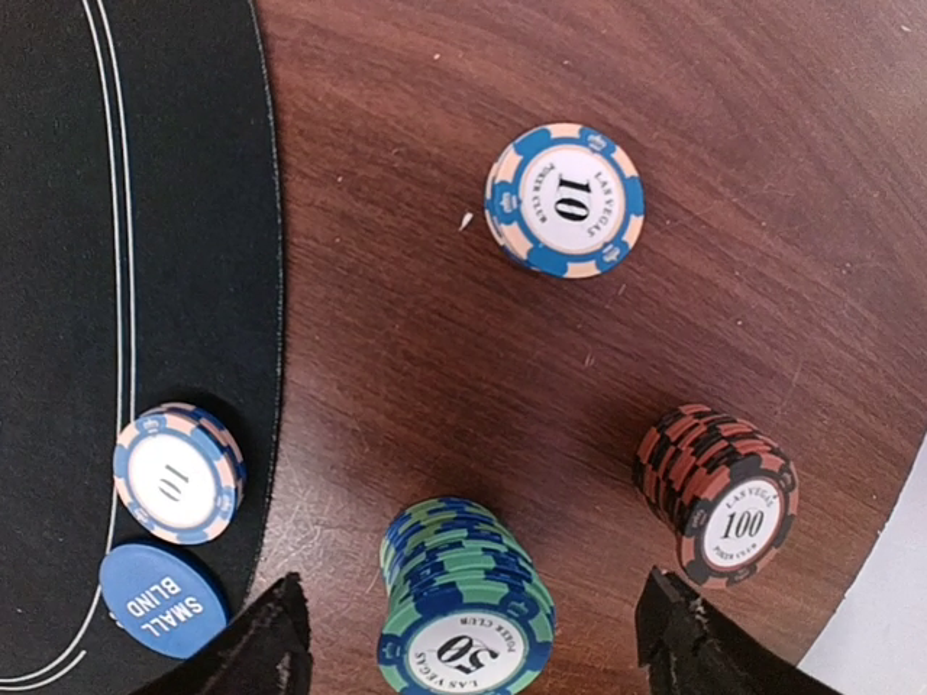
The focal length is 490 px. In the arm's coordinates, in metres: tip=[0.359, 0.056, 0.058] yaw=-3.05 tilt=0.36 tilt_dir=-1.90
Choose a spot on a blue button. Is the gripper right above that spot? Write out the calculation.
Blue button: pixel (162, 600)
Where the gripper would land: (478, 607)
Error right in the image ≈ -0.098 m
Error up in the image ≈ -0.029 m
Image right, in the arm's axes = (cos(yaw), sin(yaw)) = (cos(-3.05), sin(-3.05)) = (-0.996, -0.091)
Image up, in the arm's axes = (-sin(yaw), cos(yaw)) = (0.091, -0.996)
Move = error right · image right + error up · image up = -0.098 · (-0.996, -0.091) + (-0.029) · (0.091, -0.996) = (0.095, 0.038) m
New position = tip + move = (0.359, 0.056) + (0.095, 0.038) = (0.454, 0.094) m
Length of the move = √(0.095² + 0.038²) = 0.102 m
Lined up (within 0.02 m)? 0.102 ≥ 0.02, so no
